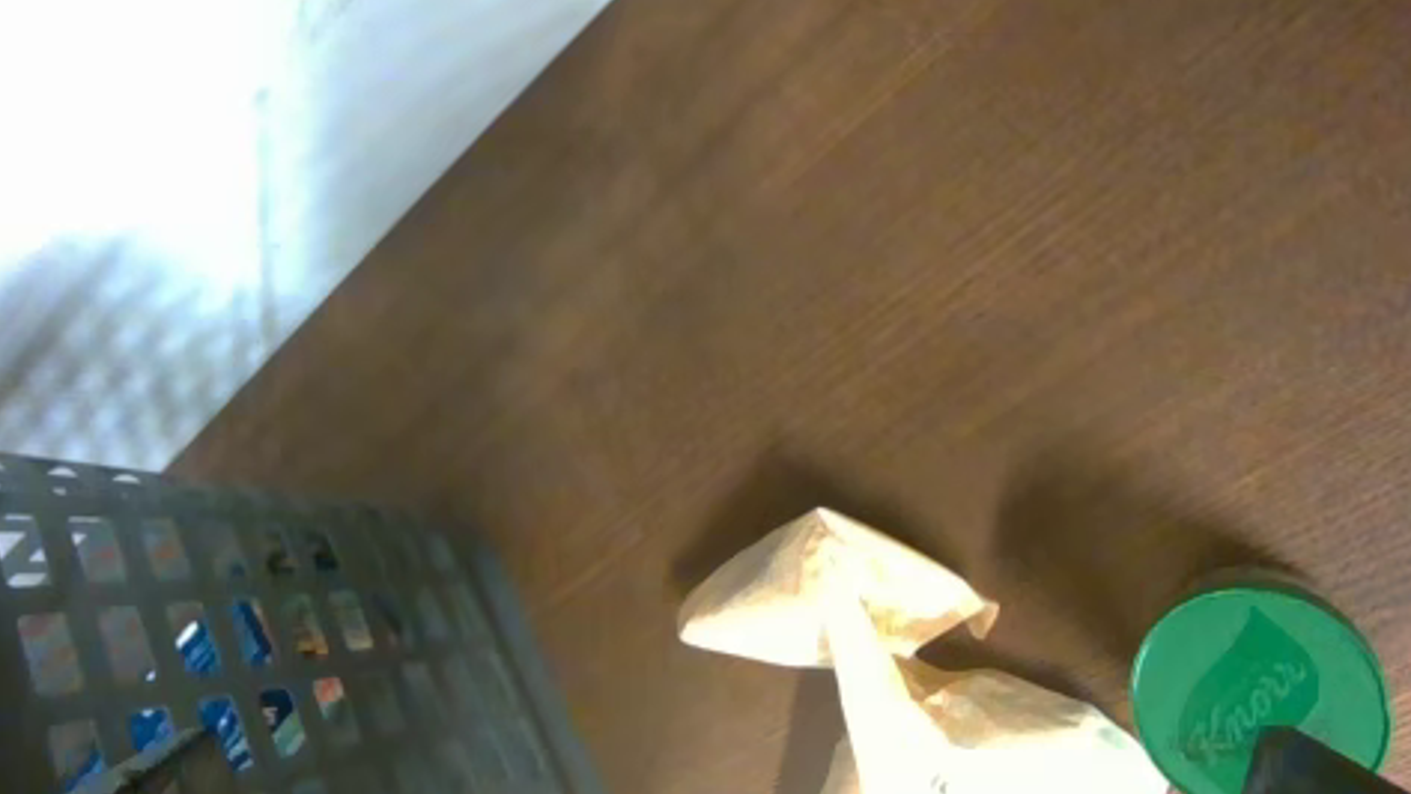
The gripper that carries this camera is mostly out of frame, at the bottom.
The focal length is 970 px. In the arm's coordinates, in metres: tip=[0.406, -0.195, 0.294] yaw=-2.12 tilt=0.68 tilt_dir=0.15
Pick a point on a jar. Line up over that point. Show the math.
Jar: at (1260, 694)
Spot straight below the gripper: (1129, 572)
Gap right in the picture ~ 0.043 m
Gap up in the picture ~ -0.026 m
Picture right, in the arm's axes = (cos(yaw), sin(yaw)) = (cos(-2.12), sin(-2.12)) = (-0.522, -0.853)
Picture up, in the arm's axes = (-sin(yaw), cos(yaw)) = (0.853, -0.522)
Move = gap right * picture right + gap up * picture up = 0.043 * (-0.522, -0.853) + (-0.026) * (0.853, -0.522) = (-0.045, -0.023) m
Goal = tip + move = (0.406, -0.195) + (-0.045, -0.023) = (0.361, -0.218) m
Length of the move = sqrt((-0.045)**2 + (-0.023)**2) = 0.051 m
Lined up to begin with (within 0.02 m)? 0.051 >= 0.02, so no
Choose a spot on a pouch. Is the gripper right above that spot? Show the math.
Pouch: at (923, 756)
Spot straight below the gripper: (1129, 572)
Gap right in the picture ~ -0.061 m
Gap up in the picture ~ -0.061 m
Picture right, in the arm's axes = (cos(yaw), sin(yaw)) = (cos(-2.12), sin(-2.12)) = (-0.522, -0.853)
Picture up, in the arm's axes = (-sin(yaw), cos(yaw)) = (0.853, -0.522)
Move = gap right * picture right + gap up * picture up = -0.061 * (-0.522, -0.853) + (-0.061) * (0.853, -0.522) = (-0.020, 0.084) m
Goal = tip + move = (0.406, -0.195) + (-0.020, 0.084) = (0.386, -0.111) m
Length of the move = sqrt((-0.020)**2 + 0.084**2) = 0.086 m
Lined up (within 0.02 m)? 0.086 >= 0.02, so no
